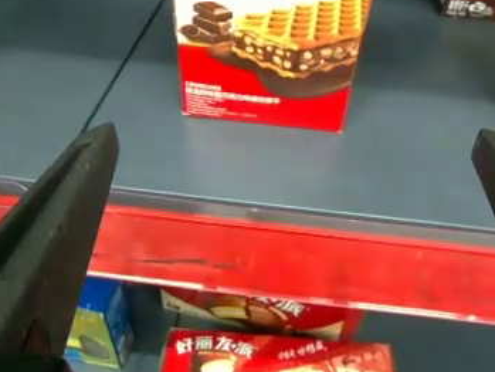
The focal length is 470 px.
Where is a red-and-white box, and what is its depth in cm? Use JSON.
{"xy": [219, 365], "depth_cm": 47.7}
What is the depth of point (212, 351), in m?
0.487
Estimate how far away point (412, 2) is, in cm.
40.2
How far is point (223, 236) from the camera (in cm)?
22.8
